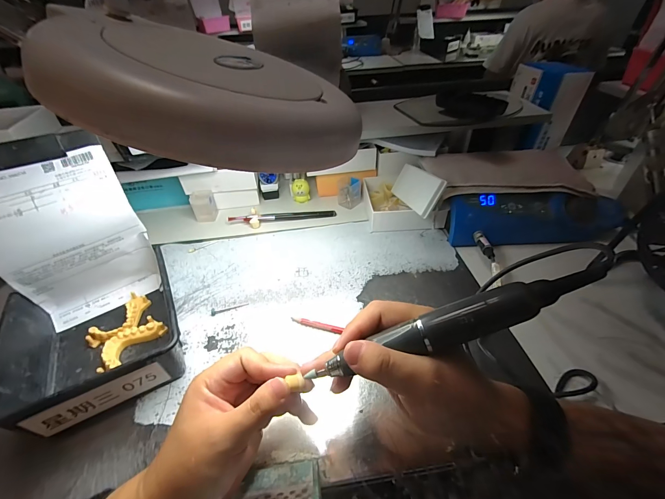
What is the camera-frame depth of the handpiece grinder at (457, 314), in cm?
20.8
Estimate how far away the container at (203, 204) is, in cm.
56.8
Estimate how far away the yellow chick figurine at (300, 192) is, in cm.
59.2
